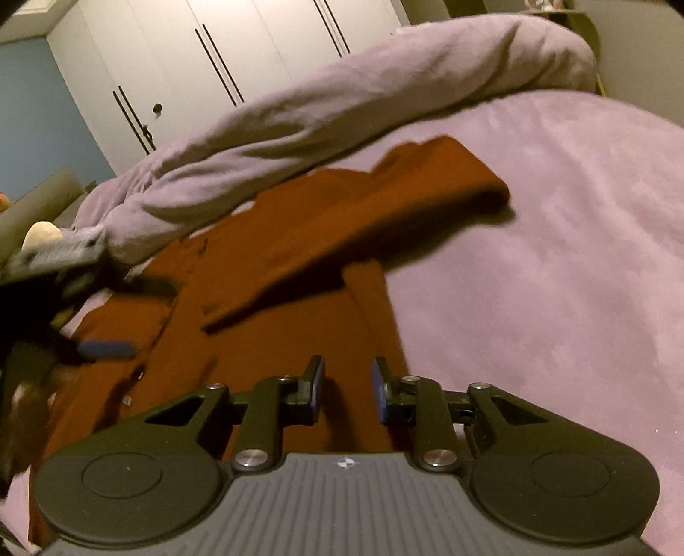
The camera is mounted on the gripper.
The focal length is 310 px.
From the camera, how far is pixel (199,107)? 189.2 centimetres.
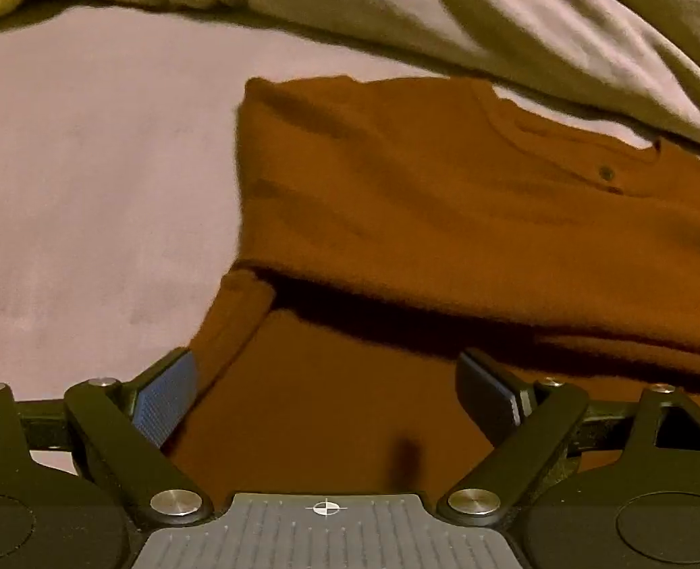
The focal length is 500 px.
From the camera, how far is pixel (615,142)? 36.0 centimetres.
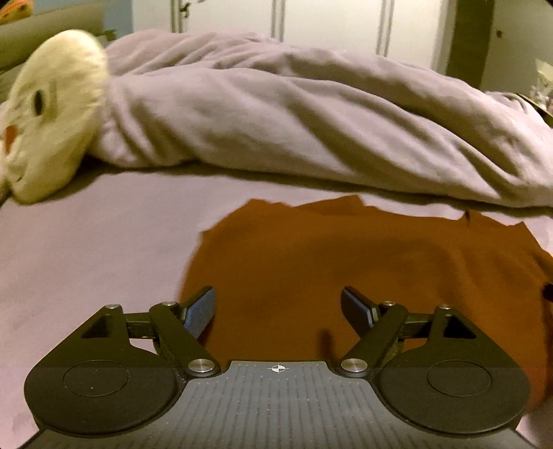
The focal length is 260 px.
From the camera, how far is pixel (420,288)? 20.8 centimetres.
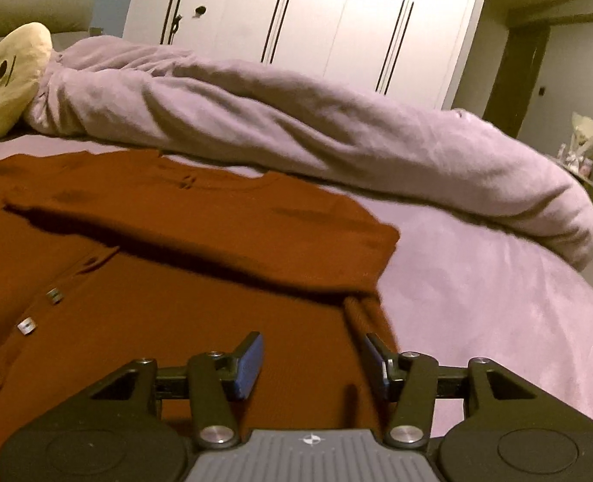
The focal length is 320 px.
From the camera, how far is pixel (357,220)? 34.5 centimetres.
